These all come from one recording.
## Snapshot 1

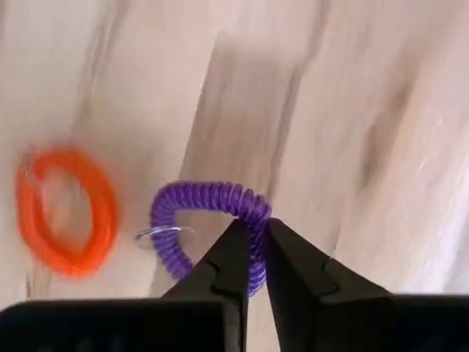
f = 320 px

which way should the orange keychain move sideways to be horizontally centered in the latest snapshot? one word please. right
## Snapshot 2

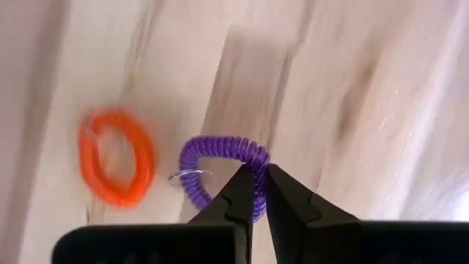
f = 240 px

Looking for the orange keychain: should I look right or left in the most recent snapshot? left
